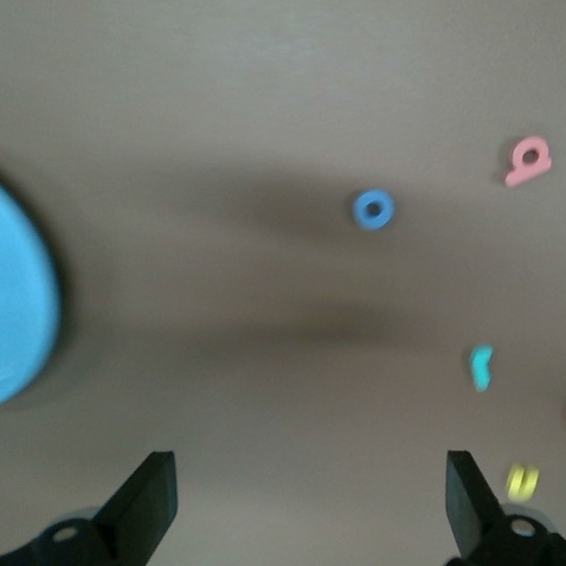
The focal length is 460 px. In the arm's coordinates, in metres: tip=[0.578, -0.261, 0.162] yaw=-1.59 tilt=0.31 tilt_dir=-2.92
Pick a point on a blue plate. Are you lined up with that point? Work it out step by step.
Blue plate: at (10, 304)
Where the gripper would land: (306, 284)
Error right in the image: about -0.194 m
Error up in the image: about 0.000 m
Image right, in the arm's axes = (cos(yaw), sin(yaw)) = (cos(-1.59), sin(-1.59)) = (-0.019, -1.000)
Image up, in the arm's axes = (-sin(yaw), cos(yaw)) = (1.000, -0.019)
Move = error right * image right + error up * image up = -0.194 * (-0.019, -1.000) + 0.000 * (1.000, -0.019) = (0.004, 0.194) m
New position = tip + move = (0.578, -0.261) + (0.004, 0.194) = (0.582, -0.067) m
Distance to move = sqrt(0.004^2 + 0.194^2) = 0.194 m
Lined up (within 0.02 m)? 0.194 >= 0.02, so no
